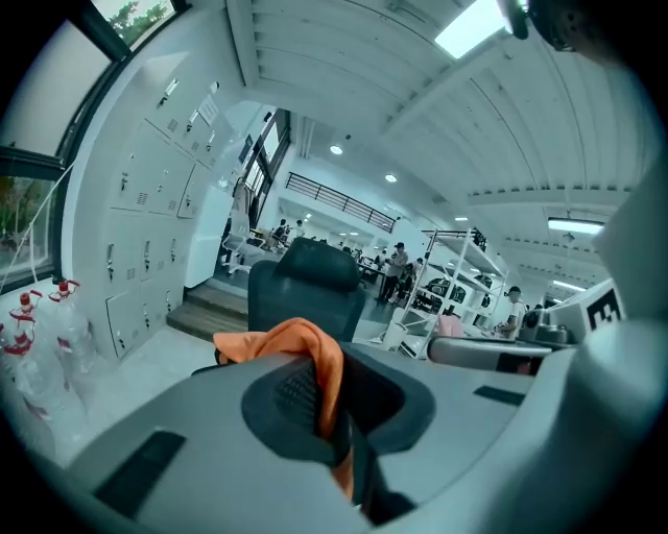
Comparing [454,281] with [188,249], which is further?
[454,281]

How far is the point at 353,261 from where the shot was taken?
2.244 feet

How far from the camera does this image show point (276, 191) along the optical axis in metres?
4.218

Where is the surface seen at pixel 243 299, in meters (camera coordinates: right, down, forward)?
(-1.041, 0.394, 1.685)

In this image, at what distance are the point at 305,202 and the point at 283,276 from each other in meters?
4.220

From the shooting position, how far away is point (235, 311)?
142.3 cm

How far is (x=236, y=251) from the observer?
1922 millimetres

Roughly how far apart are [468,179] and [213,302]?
148.67 inches

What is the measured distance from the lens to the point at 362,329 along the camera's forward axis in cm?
230.3

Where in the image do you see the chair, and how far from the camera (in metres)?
[309, 282], 0.640 metres

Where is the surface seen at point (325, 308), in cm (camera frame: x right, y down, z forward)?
(-3.2, 18.0, 66.0)

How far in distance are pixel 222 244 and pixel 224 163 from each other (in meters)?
1.060

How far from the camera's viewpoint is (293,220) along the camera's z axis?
4.572 metres

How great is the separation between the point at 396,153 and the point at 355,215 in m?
2.636

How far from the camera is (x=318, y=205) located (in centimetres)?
436.3

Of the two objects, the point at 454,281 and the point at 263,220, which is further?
the point at 263,220

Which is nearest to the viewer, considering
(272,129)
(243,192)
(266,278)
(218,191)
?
(266,278)

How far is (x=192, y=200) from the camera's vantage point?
0.964 meters
